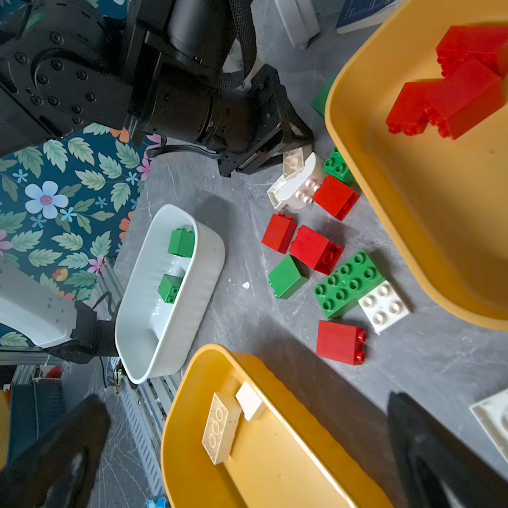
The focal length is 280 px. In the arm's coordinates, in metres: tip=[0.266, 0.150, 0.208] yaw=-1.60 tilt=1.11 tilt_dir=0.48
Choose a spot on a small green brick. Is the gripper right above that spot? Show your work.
Small green brick: pixel (286, 279)
Where the gripper would land: (417, 393)
Offset right in the picture ≈ -0.103 m
Offset up in the picture ≈ 0.108 m
Picture right, in the arm's axes = (cos(yaw), sin(yaw)) = (cos(-1.60), sin(-1.60)) = (-0.029, -1.000)
Picture up, in the arm's axes = (-sin(yaw), cos(yaw)) = (1.000, -0.029)
Move = offset right · picture right + offset up · picture up = -0.103 · (-0.029, -1.000) + 0.108 · (1.000, -0.029) = (0.111, 0.100) m
New position = tip + move = (0.266, 0.150) + (0.111, 0.100) = (0.377, 0.250) m
Length of the move = √(0.111² + 0.100²) = 0.149 m
Lined up (within 0.02 m)? 0.149 ≥ 0.02, so no
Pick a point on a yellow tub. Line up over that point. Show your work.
Yellow tub: pixel (289, 466)
Where the gripper would land: (417, 393)
Offset right in the picture ≈ -0.129 m
Offset up in the picture ≈ -0.062 m
Picture right, in the arm's axes = (cos(yaw), sin(yaw)) = (cos(-1.60), sin(-1.60)) = (-0.029, -1.000)
Picture up, in the arm's axes = (-sin(yaw), cos(yaw)) = (1.000, -0.029)
Move = offset right · picture right + offset up · picture up = -0.129 · (-0.029, -1.000) + (-0.062) · (1.000, -0.029) = (-0.058, 0.131) m
New position = tip + move = (0.266, 0.150) + (-0.058, 0.131) = (0.208, 0.281) m
Length of the move = √((-0.058)² + 0.131²) = 0.143 m
Already lined up (within 0.02 m)? 0.143 ≥ 0.02, so no
